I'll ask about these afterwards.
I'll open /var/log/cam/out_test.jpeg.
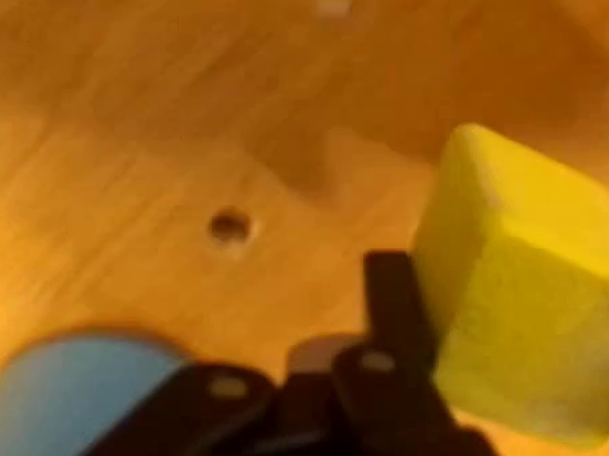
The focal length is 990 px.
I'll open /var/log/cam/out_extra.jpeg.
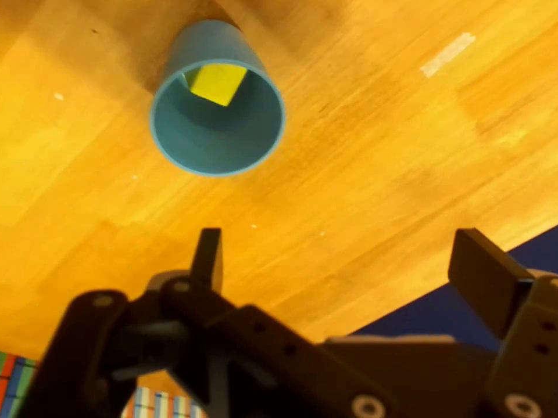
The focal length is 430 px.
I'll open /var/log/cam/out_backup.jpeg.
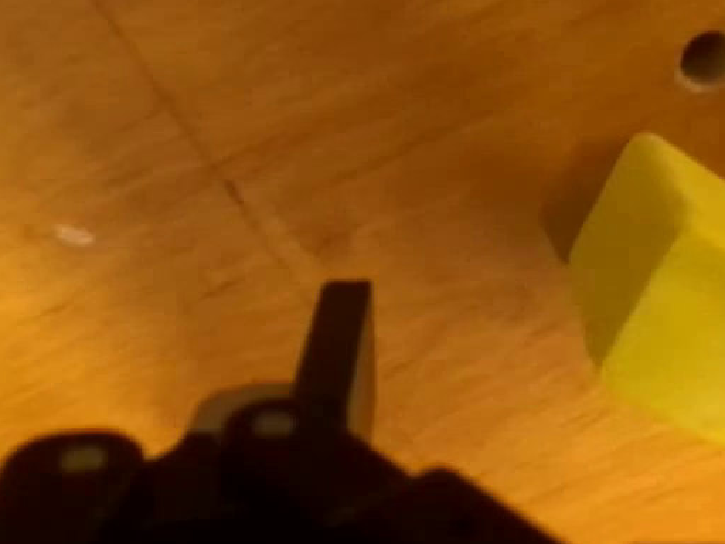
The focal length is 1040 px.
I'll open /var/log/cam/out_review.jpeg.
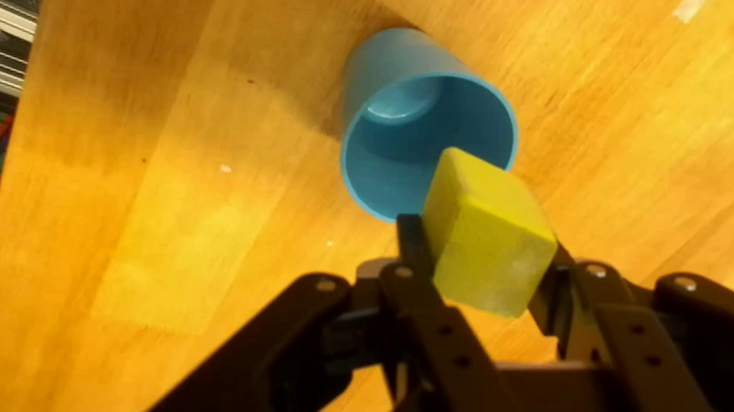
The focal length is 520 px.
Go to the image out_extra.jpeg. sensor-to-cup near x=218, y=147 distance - 24.8 cm.
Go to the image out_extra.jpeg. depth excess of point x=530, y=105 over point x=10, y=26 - 10.8 cm.
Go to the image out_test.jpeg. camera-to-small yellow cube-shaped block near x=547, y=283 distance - 13.4 cm.
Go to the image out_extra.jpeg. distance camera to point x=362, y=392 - 7.1 cm.
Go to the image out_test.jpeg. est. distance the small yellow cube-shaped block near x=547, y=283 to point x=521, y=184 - 2.0 cm.
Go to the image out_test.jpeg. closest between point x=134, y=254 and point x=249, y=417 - Point x=249, y=417.
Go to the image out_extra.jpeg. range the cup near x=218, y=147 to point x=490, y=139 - 26.3 cm.
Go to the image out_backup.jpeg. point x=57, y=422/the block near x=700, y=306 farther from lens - Point x=57, y=422.
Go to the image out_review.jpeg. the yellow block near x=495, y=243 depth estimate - 13.7 cm.
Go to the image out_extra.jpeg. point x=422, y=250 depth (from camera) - 48.4 cm.
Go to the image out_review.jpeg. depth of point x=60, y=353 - 37.4 cm.
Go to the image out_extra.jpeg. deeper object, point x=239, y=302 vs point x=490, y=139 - Point x=239, y=302.
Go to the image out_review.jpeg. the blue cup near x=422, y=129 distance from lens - 26.9 cm.
